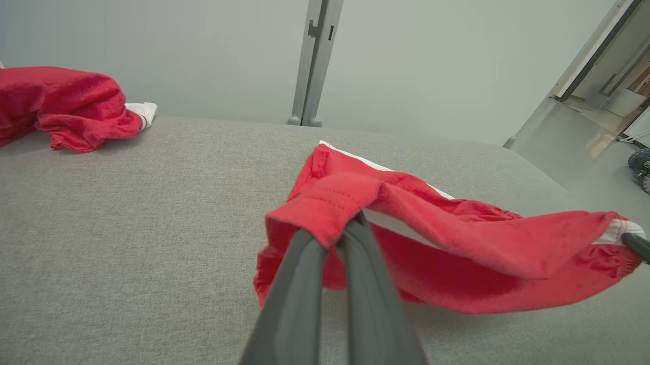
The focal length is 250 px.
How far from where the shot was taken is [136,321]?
0.183 meters

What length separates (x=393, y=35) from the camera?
2.180ft

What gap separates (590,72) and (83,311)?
5163mm

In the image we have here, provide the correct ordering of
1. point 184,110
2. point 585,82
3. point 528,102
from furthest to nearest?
point 585,82
point 528,102
point 184,110

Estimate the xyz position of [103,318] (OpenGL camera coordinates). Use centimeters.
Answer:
(-16.8, -11.0, -17.9)

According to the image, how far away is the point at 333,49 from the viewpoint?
65.5 centimetres

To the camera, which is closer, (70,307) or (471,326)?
(70,307)

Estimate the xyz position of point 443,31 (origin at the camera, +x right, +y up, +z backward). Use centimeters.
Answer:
(33.9, 40.8, -69.1)

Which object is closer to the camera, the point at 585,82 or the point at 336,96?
the point at 336,96

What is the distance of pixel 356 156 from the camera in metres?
0.403

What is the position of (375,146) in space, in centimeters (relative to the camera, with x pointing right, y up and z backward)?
(9.6, 5.4, -46.7)

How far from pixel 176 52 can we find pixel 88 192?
448 mm

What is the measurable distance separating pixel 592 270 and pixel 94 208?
0.463m

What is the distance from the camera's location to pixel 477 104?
0.901 m

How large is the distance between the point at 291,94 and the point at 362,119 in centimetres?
25.6

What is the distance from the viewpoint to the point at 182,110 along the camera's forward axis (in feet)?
2.153

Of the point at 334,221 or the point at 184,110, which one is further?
the point at 184,110

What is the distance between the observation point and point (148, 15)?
50.7 centimetres

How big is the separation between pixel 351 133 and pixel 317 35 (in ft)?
1.035

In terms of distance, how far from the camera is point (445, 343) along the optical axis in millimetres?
227

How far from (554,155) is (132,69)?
256.8cm

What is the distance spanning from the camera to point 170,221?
0.817ft

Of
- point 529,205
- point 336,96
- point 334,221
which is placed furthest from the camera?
point 336,96
